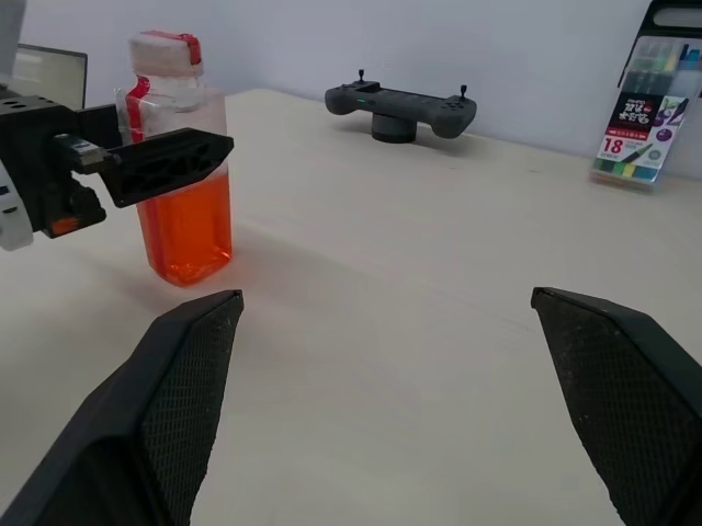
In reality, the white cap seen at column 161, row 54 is 0.026 m wide.
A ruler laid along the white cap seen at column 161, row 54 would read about 0.038 m.
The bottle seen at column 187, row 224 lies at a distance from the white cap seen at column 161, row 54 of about 0.108 m.
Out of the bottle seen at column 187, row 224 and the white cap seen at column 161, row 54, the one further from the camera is the bottle.
